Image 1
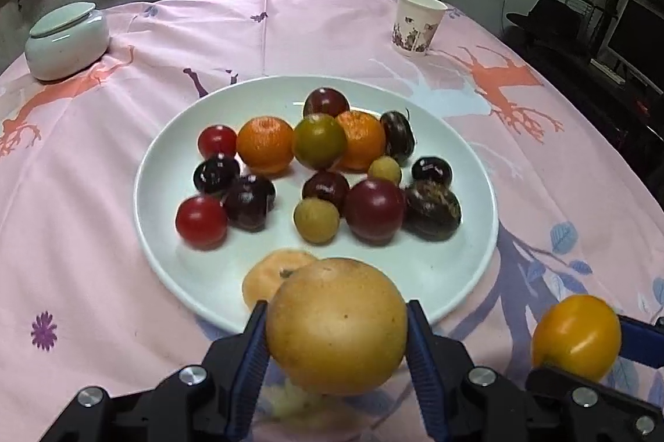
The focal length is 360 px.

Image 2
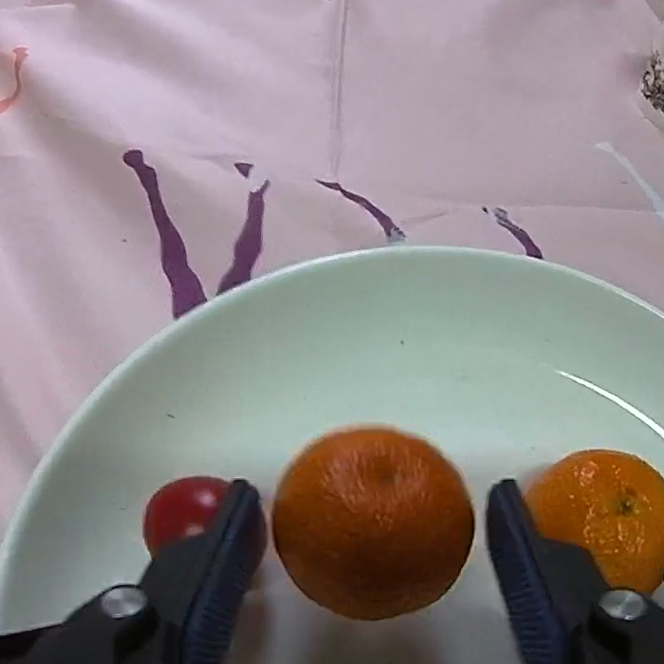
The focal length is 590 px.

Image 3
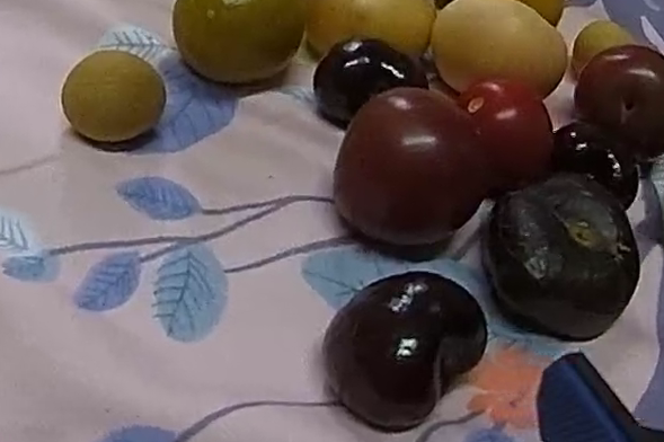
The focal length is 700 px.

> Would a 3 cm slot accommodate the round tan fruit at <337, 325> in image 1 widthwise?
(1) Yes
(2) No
2
